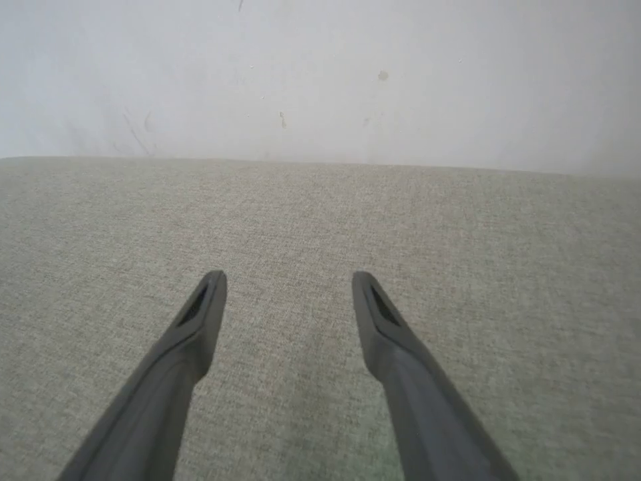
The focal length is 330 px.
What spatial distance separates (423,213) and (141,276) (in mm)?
172

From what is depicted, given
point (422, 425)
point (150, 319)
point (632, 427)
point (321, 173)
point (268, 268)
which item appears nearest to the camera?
point (422, 425)

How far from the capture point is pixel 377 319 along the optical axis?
0.09 meters

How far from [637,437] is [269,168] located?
27.6cm

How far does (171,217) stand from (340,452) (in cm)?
18.3

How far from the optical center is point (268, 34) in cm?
35.6

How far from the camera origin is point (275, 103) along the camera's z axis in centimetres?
40.7

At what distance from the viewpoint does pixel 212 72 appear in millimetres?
401

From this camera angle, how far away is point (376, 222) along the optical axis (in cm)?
20.6

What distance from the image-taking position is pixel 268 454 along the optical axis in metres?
0.10

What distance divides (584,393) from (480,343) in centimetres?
3.5

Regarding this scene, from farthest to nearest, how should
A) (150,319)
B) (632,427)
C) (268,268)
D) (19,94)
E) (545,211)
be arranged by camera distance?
(19,94) > (545,211) > (268,268) > (150,319) > (632,427)

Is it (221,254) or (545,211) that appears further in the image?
(545,211)

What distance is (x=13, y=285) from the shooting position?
174 mm

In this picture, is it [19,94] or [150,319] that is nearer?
[150,319]

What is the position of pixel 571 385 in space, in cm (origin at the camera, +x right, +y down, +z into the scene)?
(8.8, 5.1, 12.1)

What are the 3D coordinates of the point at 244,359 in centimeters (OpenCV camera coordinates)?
(-3.1, 4.8, 13.2)

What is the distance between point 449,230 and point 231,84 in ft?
1.11

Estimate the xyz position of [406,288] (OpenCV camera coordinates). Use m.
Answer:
(0.040, 0.023, 0.160)

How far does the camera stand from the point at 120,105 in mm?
473

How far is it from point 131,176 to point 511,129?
38.8cm

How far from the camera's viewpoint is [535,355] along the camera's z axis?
0.430ft

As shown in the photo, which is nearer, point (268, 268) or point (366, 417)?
point (366, 417)
